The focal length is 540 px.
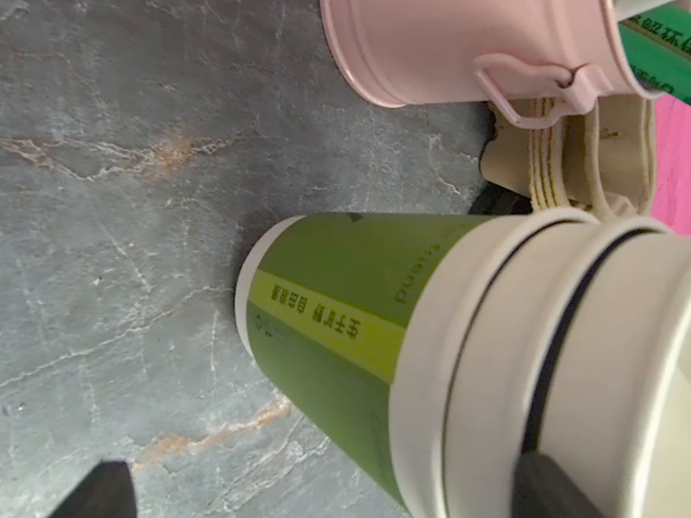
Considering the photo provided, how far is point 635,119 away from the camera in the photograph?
323mm

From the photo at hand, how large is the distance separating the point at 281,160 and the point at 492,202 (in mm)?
157

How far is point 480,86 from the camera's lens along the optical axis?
20.5cm

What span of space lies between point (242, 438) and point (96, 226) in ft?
0.340

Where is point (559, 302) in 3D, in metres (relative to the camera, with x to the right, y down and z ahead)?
(0.040, 0.007, 0.108)

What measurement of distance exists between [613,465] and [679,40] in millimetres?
163

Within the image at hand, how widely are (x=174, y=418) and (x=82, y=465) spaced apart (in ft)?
0.109

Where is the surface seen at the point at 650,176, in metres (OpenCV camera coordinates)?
(0.179, -0.048, 0.332)

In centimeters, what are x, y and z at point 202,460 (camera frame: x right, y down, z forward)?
(-5.5, 7.0, 21.5)

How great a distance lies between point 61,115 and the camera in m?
0.155

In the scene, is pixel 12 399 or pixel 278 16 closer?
pixel 12 399

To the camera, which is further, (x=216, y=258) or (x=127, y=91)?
(x=216, y=258)

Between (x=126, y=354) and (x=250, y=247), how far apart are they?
0.059 meters

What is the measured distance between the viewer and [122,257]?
0.177 m

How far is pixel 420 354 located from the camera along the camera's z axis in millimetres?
123

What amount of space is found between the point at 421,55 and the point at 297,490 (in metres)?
0.184

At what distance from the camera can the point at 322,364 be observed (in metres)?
0.156

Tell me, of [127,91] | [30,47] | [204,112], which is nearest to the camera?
[30,47]

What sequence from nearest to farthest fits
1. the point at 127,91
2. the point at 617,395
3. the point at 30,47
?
the point at 617,395, the point at 30,47, the point at 127,91

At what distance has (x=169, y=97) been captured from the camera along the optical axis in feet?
0.588

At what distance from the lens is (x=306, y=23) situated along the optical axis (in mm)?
218

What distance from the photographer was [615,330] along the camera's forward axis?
0.101 metres

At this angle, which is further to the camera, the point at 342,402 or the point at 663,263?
the point at 342,402
